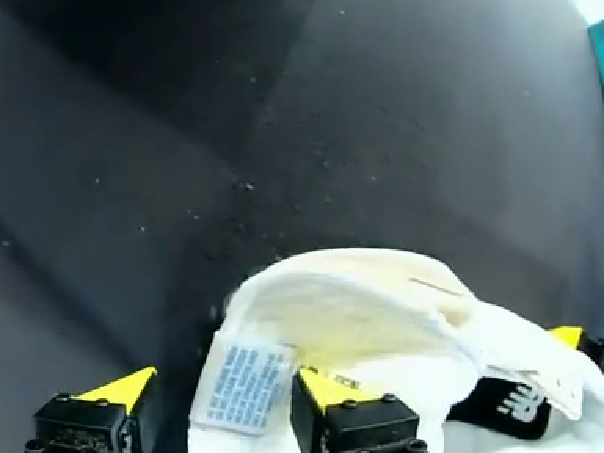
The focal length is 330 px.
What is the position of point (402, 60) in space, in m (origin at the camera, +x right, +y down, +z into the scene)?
(0.071, -0.109, 0.194)

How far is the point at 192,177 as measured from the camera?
6.23 inches

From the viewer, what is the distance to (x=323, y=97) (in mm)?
178

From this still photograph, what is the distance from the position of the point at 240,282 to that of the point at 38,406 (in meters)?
0.15

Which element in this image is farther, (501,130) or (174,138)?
(501,130)

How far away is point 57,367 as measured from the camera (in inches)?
5.28

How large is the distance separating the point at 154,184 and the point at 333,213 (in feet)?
0.31

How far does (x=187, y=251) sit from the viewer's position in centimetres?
15.7

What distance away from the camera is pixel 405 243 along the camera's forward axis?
18.9 cm

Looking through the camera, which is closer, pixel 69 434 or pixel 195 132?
pixel 69 434

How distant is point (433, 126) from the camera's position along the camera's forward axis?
19.8 centimetres

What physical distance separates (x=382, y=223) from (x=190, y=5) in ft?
0.56

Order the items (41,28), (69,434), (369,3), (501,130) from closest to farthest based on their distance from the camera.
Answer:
(69,434) < (41,28) < (369,3) < (501,130)

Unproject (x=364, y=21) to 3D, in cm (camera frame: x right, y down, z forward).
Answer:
(4.9, -13.5, 18.9)

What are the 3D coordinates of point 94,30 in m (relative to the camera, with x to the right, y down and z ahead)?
(-0.114, -0.121, 0.144)

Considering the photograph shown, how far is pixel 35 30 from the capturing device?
0.13 m

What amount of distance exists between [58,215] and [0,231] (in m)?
0.04

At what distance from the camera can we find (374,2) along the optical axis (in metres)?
0.19

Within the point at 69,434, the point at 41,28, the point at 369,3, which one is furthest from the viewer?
the point at 369,3

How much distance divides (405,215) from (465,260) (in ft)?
0.19

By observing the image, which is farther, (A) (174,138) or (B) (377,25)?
(B) (377,25)

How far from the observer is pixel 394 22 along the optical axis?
195 mm
